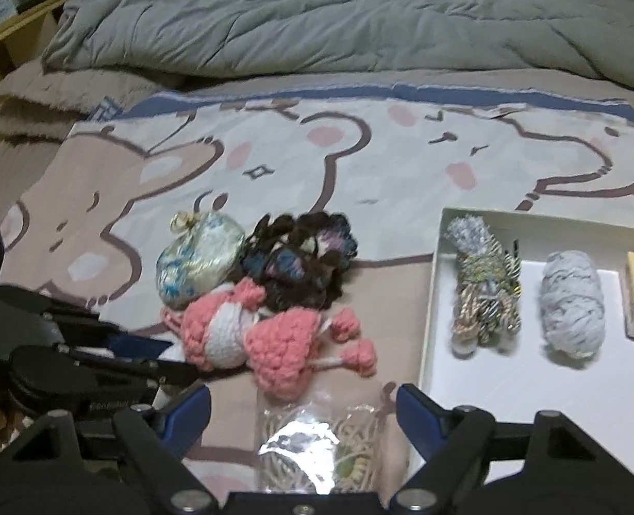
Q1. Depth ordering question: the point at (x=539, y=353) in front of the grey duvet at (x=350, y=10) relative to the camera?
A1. Yes.

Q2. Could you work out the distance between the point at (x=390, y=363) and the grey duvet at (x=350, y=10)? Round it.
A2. Around 64 centimetres.

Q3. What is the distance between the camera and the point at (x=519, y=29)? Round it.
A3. Around 54 centimetres.

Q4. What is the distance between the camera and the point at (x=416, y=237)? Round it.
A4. Around 33 centimetres.

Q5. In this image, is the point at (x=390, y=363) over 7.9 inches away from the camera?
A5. Yes.

